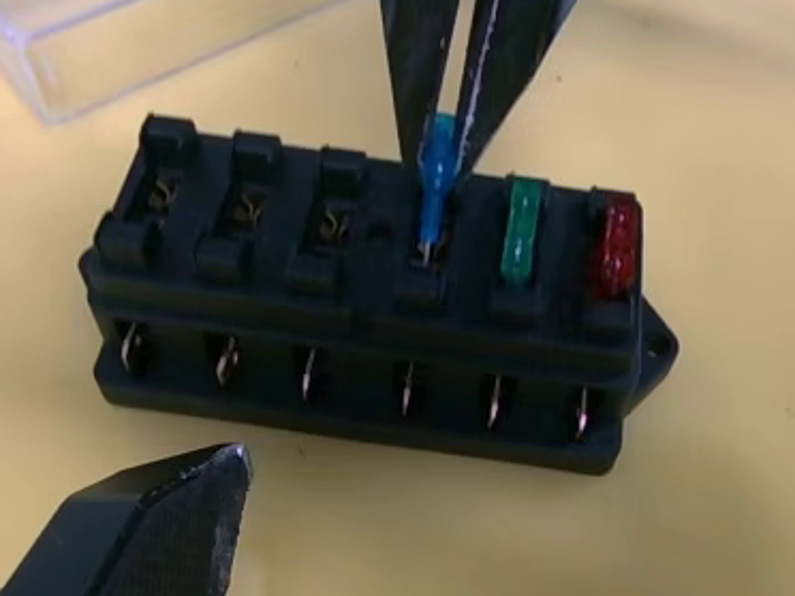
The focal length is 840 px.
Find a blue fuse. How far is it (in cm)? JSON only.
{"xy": [434, 182], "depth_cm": 12.6}
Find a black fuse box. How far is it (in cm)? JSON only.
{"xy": [375, 334], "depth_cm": 13.3}
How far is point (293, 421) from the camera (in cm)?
14.4
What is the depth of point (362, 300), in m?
0.131
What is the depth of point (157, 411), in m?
0.148
